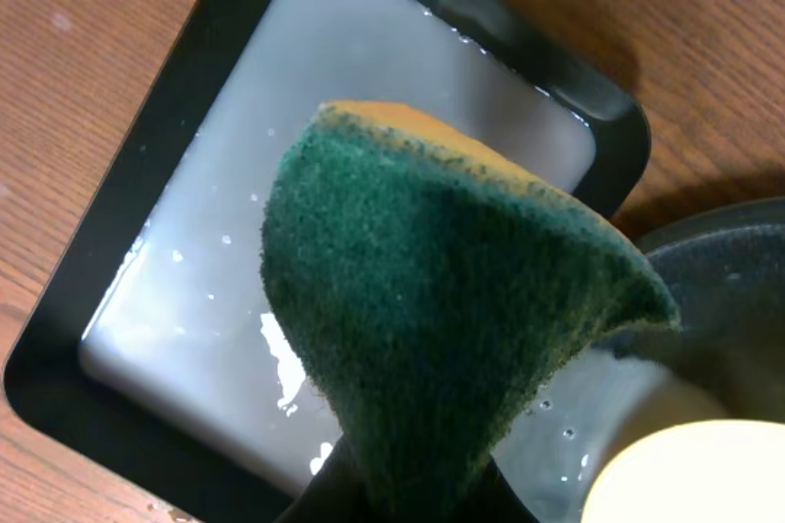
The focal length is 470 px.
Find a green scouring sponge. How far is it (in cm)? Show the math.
Pixel: (449, 275)
Opposite edges: (301, 137), (525, 402)
Size in pixels = √((525 - 301)² + (402 - 137)²) = 347 px
Physical size ≈ 5.1 cm
Depth = focal length × physical size / size in pixels = 470 × 5.1 / 347 = 6.9 cm
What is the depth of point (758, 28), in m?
0.221
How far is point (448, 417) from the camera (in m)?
0.065
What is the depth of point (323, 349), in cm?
6.9
